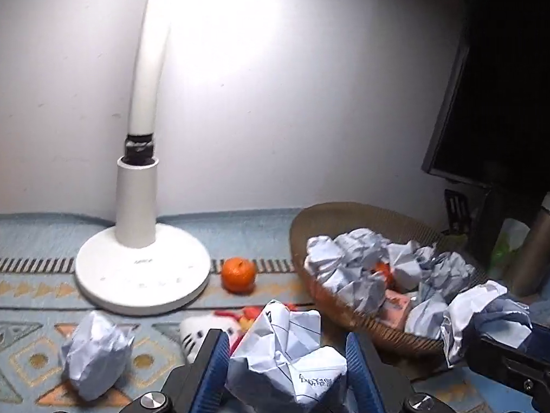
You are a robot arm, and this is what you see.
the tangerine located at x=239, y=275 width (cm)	4.0
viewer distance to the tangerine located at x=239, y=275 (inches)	14.0
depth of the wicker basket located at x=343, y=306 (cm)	28.0
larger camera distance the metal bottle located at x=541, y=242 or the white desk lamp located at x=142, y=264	metal bottle
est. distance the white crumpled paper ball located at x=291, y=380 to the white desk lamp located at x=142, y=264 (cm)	29.7
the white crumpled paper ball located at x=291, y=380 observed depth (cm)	9.5
